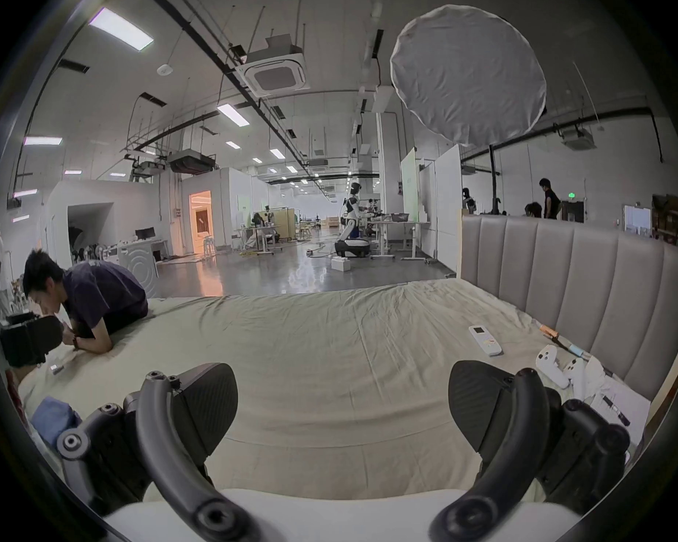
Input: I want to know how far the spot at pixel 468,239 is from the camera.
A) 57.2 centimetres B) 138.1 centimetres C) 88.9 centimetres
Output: C)
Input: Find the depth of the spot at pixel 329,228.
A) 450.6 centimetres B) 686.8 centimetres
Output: B)
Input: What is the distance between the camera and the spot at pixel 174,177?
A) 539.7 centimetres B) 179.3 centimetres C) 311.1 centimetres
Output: A)
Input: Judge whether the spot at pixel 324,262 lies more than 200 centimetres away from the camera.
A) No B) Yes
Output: B)
